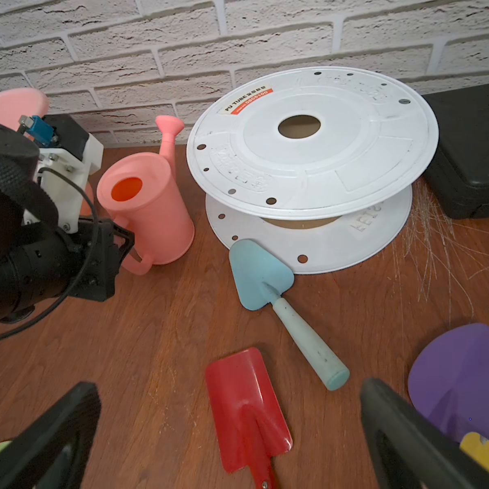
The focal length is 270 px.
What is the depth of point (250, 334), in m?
0.324
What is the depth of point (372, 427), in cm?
8.8
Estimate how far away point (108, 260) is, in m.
0.248
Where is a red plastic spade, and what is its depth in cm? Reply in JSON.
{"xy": [252, 432], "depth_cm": 26.4}
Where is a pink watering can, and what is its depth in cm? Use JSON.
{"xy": [138, 194], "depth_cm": 32.3}
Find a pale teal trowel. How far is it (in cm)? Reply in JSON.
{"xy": [263, 276], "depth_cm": 34.8}
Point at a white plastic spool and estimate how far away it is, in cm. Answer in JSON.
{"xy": [350, 168], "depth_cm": 29.7}
